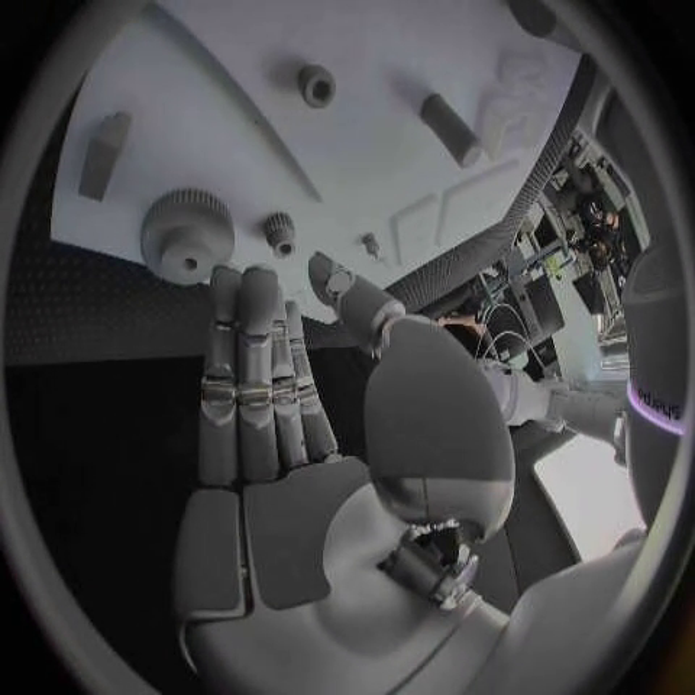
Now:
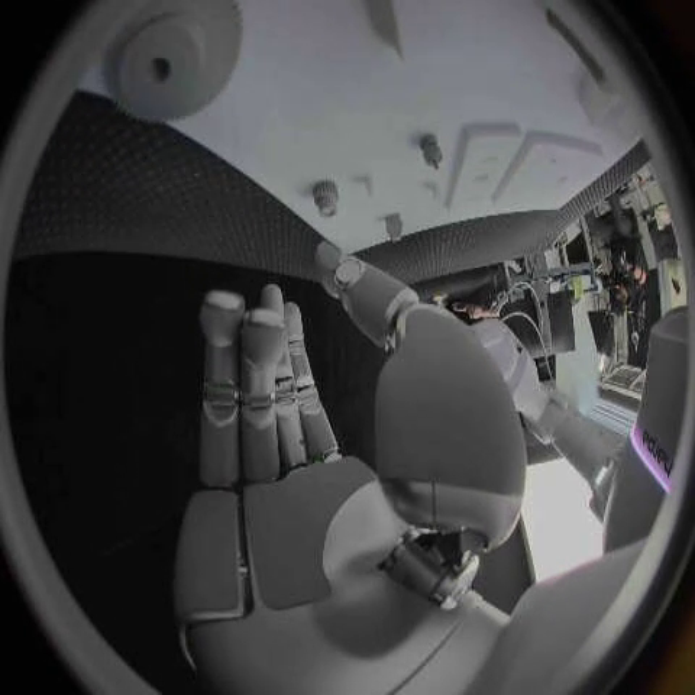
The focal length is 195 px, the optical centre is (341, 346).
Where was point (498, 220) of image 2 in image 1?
[451, 253]
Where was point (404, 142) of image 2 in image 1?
[351, 245]
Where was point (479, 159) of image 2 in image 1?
[411, 231]
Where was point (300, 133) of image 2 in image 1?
[278, 267]
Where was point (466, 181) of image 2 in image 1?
[408, 246]
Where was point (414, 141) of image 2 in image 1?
[358, 241]
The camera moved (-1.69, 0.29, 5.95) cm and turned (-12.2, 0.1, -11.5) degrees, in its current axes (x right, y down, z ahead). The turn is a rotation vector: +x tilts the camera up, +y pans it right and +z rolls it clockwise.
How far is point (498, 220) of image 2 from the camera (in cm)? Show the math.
Match in image 1: (451, 253)
Lens distortion: too large to triangulate
Depth by eye ~ 23.6 cm
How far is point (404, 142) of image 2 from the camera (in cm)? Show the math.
Match in image 1: (351, 245)
Lens distortion: too large to triangulate
Depth by eye ~ 11.0 cm
